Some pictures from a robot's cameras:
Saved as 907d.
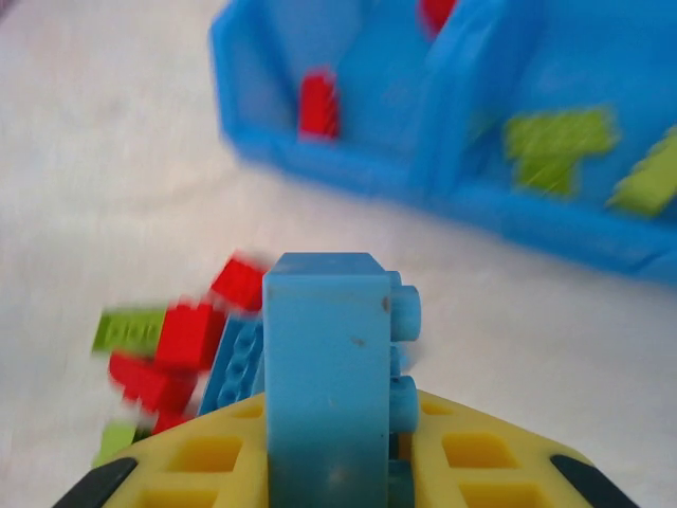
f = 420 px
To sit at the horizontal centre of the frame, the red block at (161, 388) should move right.
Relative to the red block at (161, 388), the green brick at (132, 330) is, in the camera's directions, 40 millimetres to the left, 26 millimetres up and 47 millimetres forward.
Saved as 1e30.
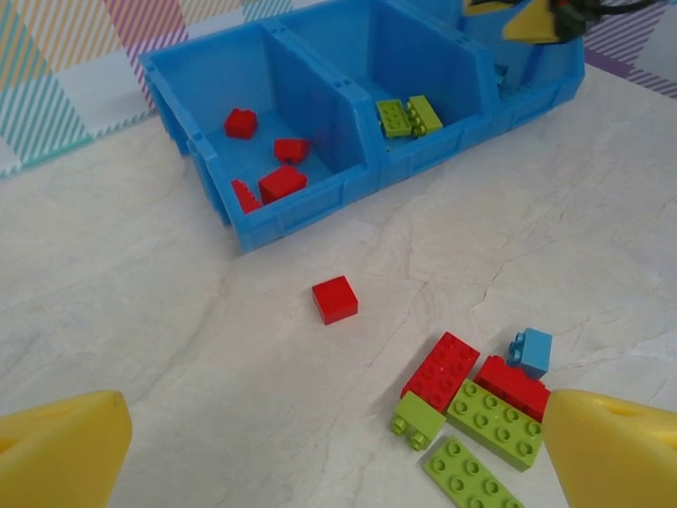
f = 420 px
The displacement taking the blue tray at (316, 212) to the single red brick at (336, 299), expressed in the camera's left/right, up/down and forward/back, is 18 millimetres to the right, 80 millimetres down and 51 millimetres back.
